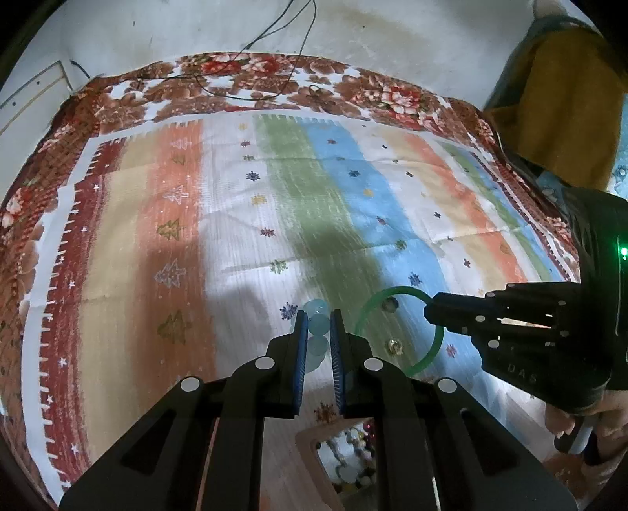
Operator: Estimate the distance from the camera to the surface at (x=237, y=269). Report lengths in cm. Just the number.
Robot: 28
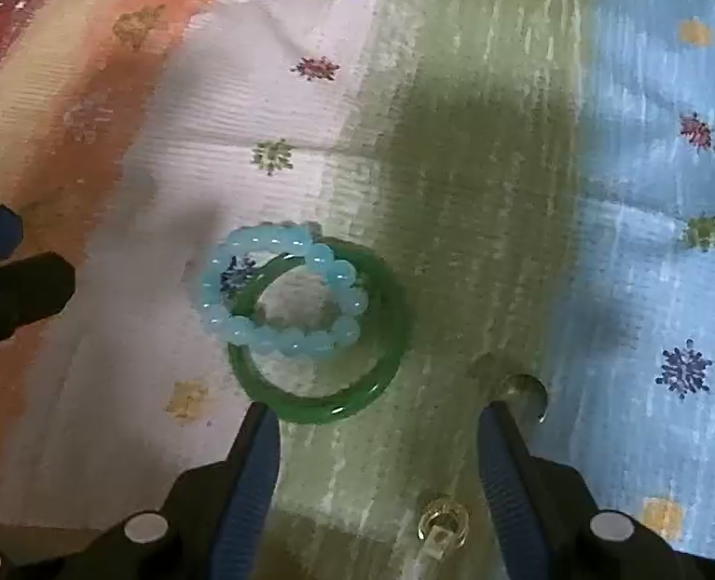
Operator: Estimate the distance from the camera to the surface at (x=672, y=161). Report lengths in cm. Just the number.
Robot: 22
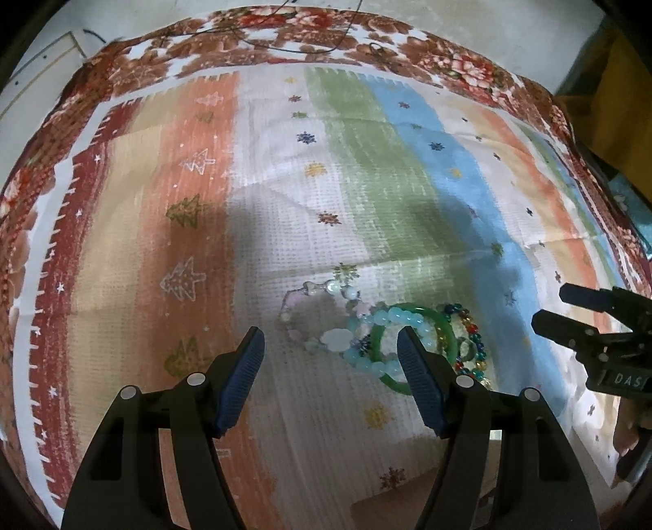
Operator: Estimate the distance from the camera to the surface at (x=293, y=394). Report lengths in cm. Just the number.
Robot: 16
